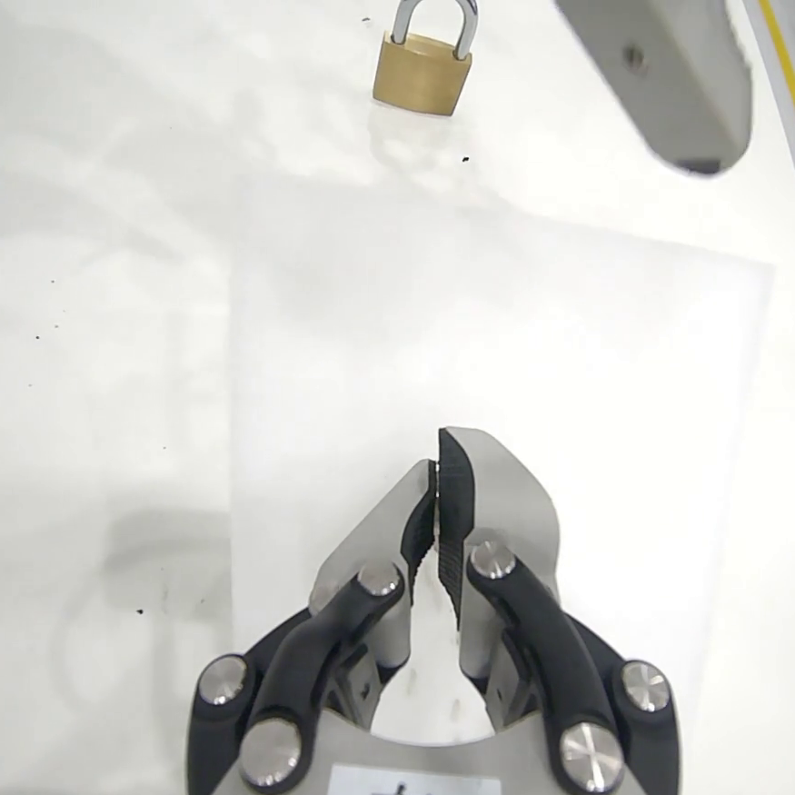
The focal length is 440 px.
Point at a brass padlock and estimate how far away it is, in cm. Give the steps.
Position in the image: (422, 75)
Edges: (382, 43), (472, 61)
Span in the image = sqrt((472 - 382)^2 + (61 - 43)^2) = 92 px
True span: about 4.8 cm
Distance = focal length * true span / span in the image = 440 * 4.8 / 92 = 23.0 cm
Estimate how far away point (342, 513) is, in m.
0.19
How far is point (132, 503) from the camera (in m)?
0.17
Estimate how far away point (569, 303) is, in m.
0.24
